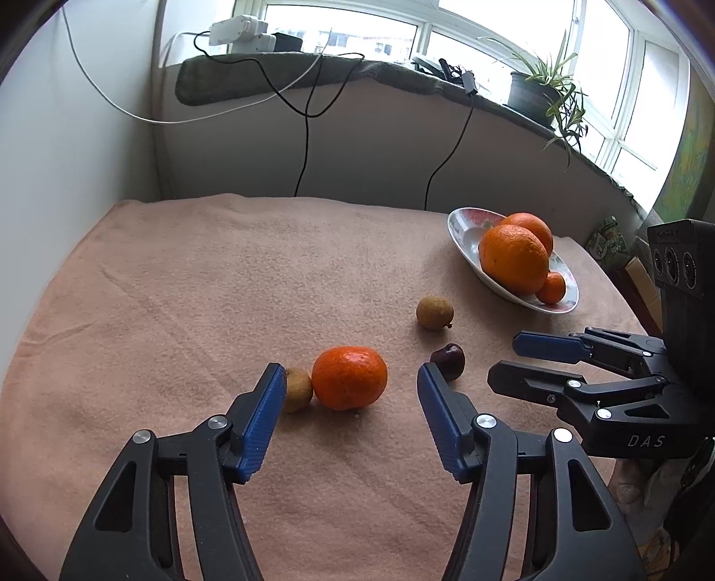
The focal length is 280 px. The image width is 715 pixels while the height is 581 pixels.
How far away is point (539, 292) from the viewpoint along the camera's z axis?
0.228 metres

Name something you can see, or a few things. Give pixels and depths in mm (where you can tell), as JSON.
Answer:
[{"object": "potted plant", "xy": [545, 90]}, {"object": "tangerine", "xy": [350, 378], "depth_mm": 131}, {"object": "pink cloth", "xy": [179, 286], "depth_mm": 191}, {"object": "dark cherry", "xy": [448, 360], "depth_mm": 170}, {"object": "plate", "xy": [465, 233], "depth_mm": 293}, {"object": "small brown fruit", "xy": [297, 390], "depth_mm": 135}]

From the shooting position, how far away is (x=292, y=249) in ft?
0.800

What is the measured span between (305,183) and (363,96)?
0.177m

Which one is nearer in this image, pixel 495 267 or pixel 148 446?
pixel 148 446

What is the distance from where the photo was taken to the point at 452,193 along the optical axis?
489mm

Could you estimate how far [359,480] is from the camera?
121mm

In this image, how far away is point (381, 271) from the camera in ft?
0.795

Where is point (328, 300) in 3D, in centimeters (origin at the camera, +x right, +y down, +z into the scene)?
(-1.8, 0.2, 20.9)

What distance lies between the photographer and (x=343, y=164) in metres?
0.420

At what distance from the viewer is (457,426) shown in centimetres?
7.3

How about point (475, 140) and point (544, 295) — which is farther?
point (475, 140)

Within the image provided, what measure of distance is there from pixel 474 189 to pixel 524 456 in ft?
1.785

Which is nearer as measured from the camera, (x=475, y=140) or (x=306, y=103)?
(x=306, y=103)

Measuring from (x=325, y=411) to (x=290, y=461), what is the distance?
1.42 inches

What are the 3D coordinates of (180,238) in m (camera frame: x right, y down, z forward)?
(-0.172, -0.058, 0.231)

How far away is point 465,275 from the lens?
26.5 centimetres

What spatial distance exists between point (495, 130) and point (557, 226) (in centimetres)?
38.7
